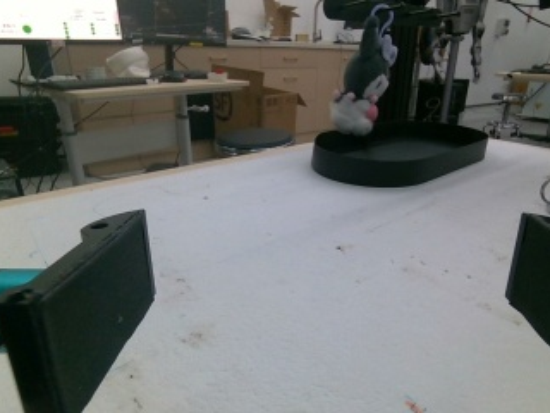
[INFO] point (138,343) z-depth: 189 mm.
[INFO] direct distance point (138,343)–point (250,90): 2287 mm.
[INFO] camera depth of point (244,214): 340 mm.
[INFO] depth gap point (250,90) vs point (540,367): 2163 mm.
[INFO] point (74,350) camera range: 62 mm.
